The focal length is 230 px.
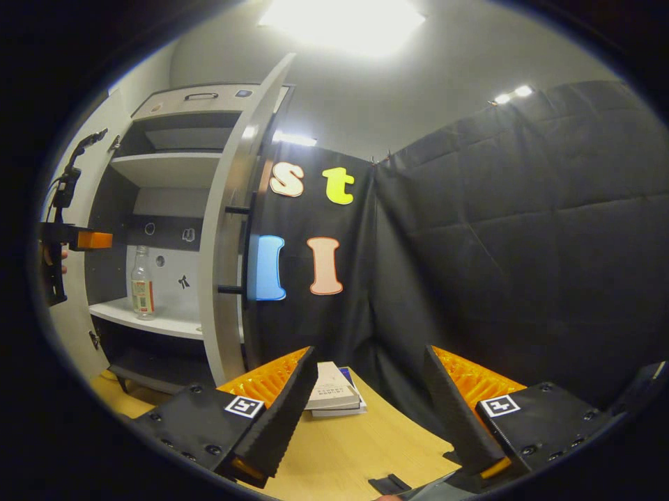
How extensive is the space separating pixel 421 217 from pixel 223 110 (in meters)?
0.930

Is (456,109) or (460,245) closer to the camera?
(460,245)

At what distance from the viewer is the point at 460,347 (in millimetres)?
668

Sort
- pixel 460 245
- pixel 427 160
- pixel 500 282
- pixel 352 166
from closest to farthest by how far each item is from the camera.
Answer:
pixel 500 282 < pixel 460 245 < pixel 427 160 < pixel 352 166

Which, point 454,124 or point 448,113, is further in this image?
point 448,113

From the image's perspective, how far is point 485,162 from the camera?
0.685 meters

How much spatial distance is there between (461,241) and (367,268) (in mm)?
576

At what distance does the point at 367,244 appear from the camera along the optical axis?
1.252m

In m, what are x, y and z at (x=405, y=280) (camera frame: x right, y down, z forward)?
(0.324, 0.158, 0.971)

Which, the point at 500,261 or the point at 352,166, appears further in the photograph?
the point at 352,166

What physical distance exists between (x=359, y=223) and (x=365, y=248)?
0.166 meters

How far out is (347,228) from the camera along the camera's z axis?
1.225 metres

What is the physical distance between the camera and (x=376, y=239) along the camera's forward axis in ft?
4.009

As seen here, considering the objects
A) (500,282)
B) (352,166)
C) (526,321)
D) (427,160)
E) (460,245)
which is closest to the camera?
(526,321)

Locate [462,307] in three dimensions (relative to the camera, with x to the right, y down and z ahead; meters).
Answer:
(0.466, 0.243, 0.701)

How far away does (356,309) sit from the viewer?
1127 millimetres

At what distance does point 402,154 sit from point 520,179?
78.3 centimetres

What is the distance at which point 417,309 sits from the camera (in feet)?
2.877

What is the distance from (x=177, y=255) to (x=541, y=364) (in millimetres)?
1267

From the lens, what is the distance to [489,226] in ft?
2.134

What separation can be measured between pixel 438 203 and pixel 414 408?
1071 millimetres

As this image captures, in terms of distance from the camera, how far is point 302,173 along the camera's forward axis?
118.9 centimetres

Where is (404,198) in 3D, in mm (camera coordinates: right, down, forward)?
(358, -311, 1093)
